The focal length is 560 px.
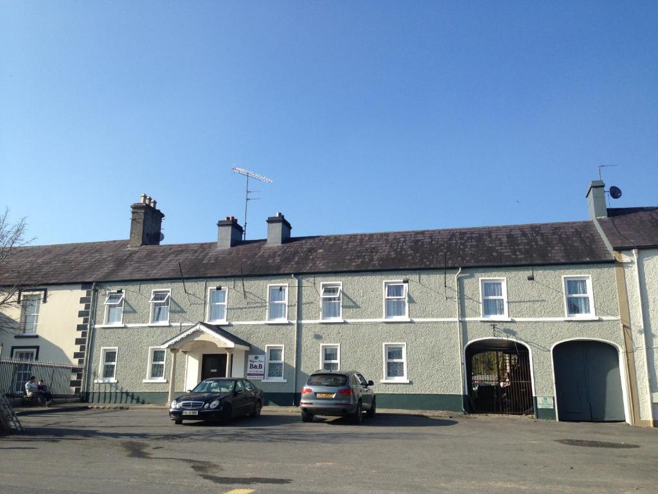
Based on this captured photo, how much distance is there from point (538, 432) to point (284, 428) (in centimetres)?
717

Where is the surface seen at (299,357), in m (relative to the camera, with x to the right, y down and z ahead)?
(-1.24, 4.66, 23.50)

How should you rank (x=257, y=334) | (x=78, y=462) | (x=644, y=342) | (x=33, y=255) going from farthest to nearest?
(x=33, y=255) → (x=257, y=334) → (x=644, y=342) → (x=78, y=462)

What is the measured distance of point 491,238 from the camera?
2422 cm

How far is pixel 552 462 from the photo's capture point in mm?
10438

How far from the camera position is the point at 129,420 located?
17.6 meters

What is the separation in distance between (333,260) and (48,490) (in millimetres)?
17870

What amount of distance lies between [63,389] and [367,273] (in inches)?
581

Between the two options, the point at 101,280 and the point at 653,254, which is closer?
the point at 653,254

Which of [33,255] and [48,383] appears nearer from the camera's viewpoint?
[48,383]

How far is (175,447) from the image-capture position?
1181 cm

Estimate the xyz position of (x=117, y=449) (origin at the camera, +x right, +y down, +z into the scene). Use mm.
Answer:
(-4341, 4169, 11438)

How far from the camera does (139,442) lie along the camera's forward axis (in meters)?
12.6

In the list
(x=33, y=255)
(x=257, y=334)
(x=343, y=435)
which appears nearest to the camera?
(x=343, y=435)

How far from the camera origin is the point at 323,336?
23.5 meters

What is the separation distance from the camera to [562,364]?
21.2 m

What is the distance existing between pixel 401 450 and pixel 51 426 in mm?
10310

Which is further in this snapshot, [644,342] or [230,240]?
[230,240]

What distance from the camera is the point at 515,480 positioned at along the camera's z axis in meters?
8.61

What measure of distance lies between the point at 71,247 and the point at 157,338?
374 inches

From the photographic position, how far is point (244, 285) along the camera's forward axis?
81.9ft

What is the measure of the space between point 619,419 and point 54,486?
62.8 ft

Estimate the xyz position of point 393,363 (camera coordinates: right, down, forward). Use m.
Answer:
(2.63, 4.74, 22.62)
